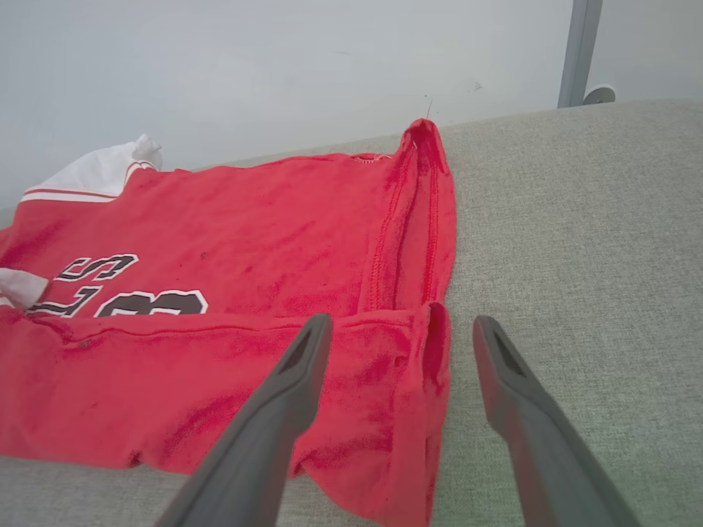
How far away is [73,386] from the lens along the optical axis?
0.676ft

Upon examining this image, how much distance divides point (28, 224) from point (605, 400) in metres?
0.45

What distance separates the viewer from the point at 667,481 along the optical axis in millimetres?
115

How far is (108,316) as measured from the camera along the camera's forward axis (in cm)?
24.1

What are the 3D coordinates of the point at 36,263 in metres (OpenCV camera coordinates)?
(-0.253, 0.001, 0.319)

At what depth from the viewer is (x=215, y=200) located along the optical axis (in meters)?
0.30

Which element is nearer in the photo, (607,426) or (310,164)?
(607,426)

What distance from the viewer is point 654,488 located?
11.5cm

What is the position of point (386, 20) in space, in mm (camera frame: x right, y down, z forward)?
(39, -267, 412)

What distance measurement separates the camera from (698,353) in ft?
0.46

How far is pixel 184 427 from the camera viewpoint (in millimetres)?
168

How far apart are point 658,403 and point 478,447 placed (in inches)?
3.09

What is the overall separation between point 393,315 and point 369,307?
1.8 centimetres

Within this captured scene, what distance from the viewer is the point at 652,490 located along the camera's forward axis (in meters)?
0.12

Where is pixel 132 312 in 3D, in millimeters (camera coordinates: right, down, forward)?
(-134, 30, 238)

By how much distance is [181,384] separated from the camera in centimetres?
18.7

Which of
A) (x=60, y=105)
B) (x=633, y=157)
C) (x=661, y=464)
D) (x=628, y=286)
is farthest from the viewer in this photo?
(x=60, y=105)

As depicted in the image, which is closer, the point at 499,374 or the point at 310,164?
the point at 499,374

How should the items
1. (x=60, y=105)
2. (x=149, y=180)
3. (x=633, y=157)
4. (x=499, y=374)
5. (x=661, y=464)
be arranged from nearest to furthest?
(x=499, y=374), (x=661, y=464), (x=633, y=157), (x=149, y=180), (x=60, y=105)

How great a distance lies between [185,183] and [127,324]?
0.483ft

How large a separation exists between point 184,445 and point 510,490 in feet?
0.46

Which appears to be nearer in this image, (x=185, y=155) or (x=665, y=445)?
(x=665, y=445)

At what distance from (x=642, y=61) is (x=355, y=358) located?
558 mm
